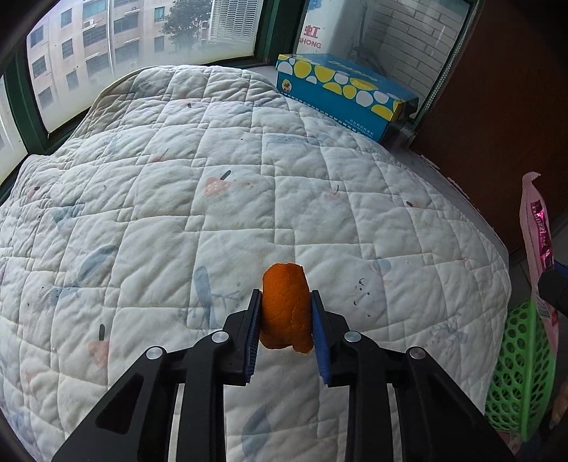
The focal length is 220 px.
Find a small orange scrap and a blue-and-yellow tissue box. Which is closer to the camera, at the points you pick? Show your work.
Small orange scrap: pixel (287, 299), depth ≈ 10.3 cm
Blue-and-yellow tissue box: pixel (359, 98), depth ≈ 24.6 cm
Compare the depths: 10.3 < 24.6
Closer to the camera: small orange scrap
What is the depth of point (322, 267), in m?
0.17
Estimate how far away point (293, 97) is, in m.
0.33
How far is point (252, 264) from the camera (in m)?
0.16
